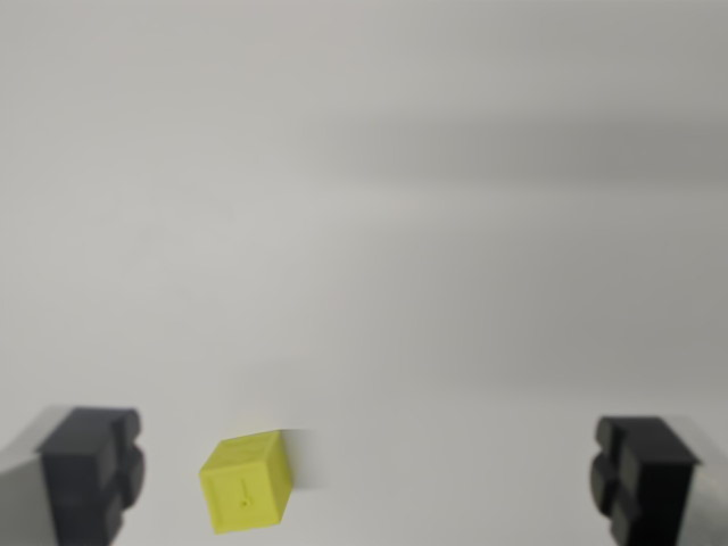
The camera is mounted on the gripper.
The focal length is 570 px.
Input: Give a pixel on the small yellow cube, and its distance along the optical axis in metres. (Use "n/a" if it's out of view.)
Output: (247, 482), 0.450 meters
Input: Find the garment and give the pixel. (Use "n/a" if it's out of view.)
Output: n/a
